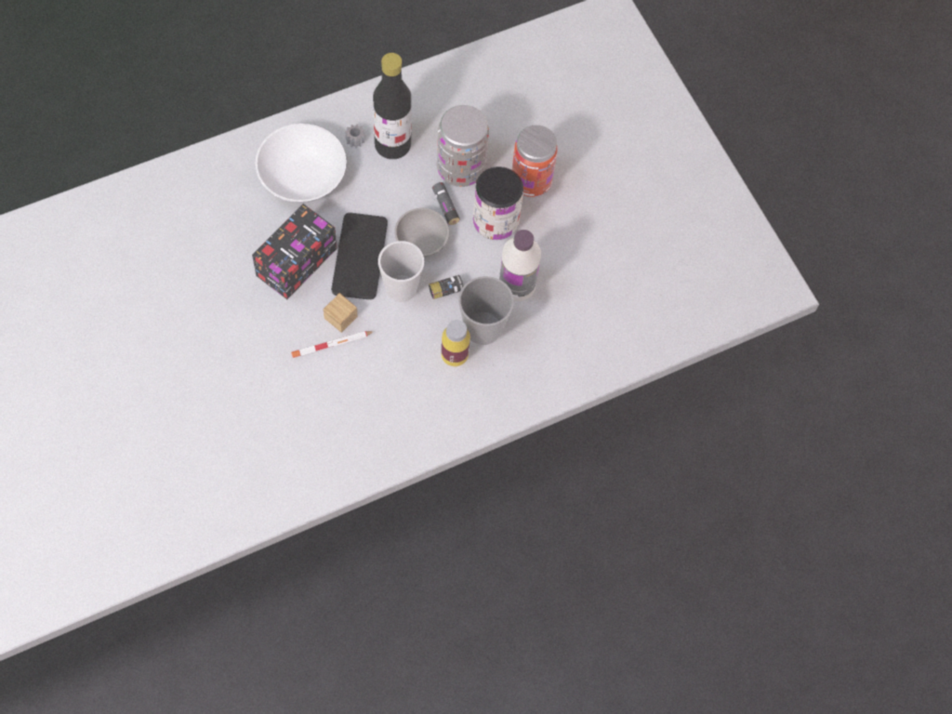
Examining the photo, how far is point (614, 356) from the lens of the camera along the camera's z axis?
2390mm

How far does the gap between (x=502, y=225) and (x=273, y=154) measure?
1.286 ft

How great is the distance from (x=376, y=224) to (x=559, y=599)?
91.6 centimetres

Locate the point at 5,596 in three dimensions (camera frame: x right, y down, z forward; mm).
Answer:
(-667, 339, 2196)

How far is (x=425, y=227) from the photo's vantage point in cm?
246.4

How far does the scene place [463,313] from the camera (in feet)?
7.55

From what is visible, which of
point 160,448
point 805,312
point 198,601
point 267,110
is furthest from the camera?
point 267,110

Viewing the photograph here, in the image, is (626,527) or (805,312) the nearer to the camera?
(805,312)

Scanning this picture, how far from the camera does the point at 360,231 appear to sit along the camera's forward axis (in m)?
2.45

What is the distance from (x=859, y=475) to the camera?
3.12 metres

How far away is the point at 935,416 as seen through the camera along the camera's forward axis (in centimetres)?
317.7

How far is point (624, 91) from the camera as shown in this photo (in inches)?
101.96

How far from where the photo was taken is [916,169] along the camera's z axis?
11.215ft

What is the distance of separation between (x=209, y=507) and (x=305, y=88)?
1.43 meters

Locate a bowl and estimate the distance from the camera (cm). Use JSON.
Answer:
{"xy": [423, 230], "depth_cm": 246.1}

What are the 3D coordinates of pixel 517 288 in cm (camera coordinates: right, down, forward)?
(6.4, -10.5, 238.1)

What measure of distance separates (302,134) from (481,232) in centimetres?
33.2

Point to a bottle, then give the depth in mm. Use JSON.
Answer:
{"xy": [456, 343], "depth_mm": 2306}

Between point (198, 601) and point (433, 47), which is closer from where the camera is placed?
point (198, 601)
